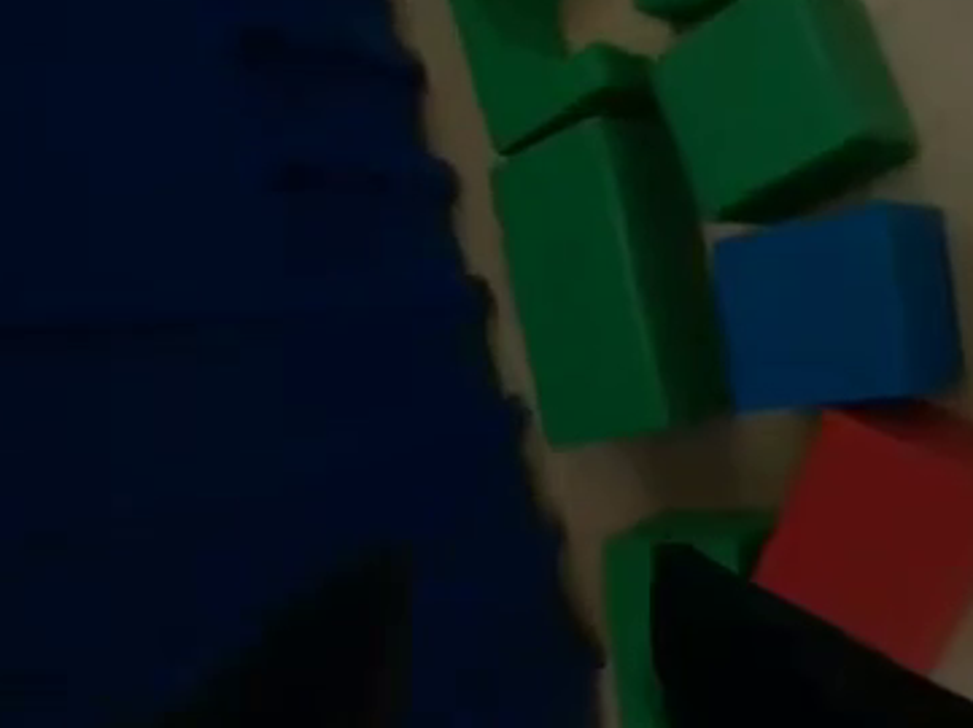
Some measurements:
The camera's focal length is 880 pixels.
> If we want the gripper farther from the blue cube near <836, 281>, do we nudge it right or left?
left
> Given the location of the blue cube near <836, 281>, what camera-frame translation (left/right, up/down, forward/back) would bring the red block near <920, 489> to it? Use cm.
1.0 cm left, 3.2 cm up and 0.5 cm forward
